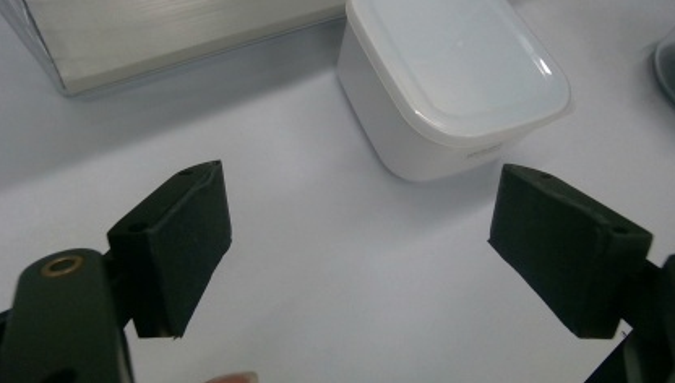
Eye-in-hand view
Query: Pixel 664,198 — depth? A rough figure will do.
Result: 11 inches
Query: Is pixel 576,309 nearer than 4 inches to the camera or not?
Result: Yes
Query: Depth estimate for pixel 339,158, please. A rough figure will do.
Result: 9 inches
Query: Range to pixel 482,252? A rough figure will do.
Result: 9 inches
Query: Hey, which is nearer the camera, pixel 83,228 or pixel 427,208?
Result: Pixel 83,228
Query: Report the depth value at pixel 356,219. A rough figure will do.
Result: 8 inches
